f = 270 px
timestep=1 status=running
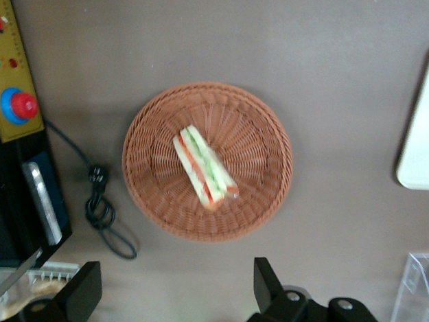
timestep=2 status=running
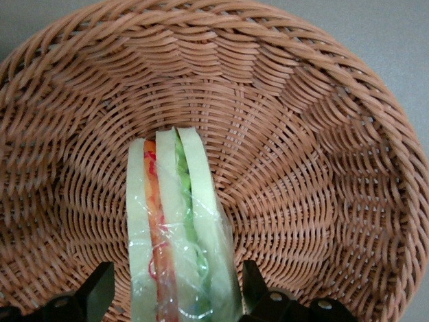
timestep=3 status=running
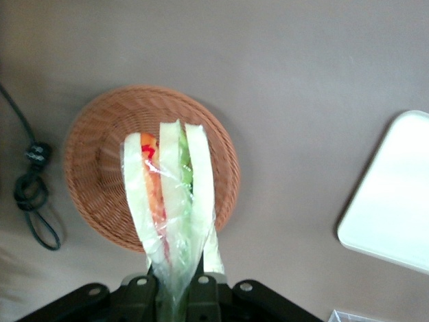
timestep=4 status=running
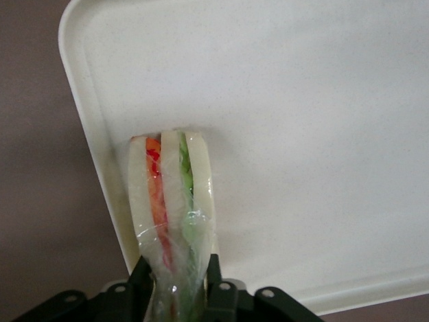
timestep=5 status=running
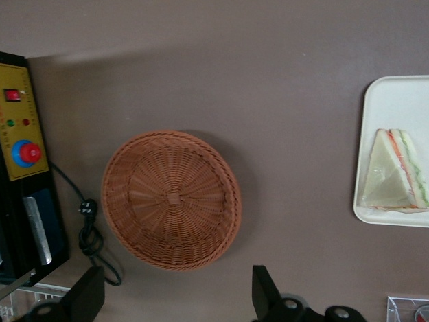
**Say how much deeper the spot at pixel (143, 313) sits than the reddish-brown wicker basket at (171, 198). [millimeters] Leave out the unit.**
94

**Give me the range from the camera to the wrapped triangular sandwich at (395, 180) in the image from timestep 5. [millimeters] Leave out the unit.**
476

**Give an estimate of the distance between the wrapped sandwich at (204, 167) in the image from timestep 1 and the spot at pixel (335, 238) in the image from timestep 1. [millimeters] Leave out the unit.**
341

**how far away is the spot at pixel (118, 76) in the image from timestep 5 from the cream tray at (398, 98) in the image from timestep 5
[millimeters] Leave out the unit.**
531

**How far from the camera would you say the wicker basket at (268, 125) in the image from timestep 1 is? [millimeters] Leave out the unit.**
442

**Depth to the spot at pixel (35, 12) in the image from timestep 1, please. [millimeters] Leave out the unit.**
445

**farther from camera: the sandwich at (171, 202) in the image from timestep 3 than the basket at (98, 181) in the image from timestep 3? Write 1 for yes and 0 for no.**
0

